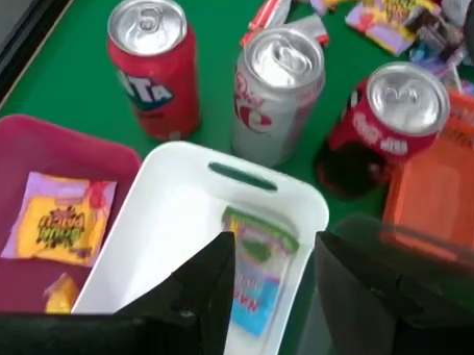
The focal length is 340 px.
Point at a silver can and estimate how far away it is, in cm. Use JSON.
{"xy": [278, 75], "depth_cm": 22.3}
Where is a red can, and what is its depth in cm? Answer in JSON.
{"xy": [151, 33], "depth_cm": 23.0}
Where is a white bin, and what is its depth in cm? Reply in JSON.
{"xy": [168, 224], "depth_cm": 30.1}
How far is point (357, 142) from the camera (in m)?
0.24
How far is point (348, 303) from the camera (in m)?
0.08
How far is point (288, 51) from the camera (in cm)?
22.8
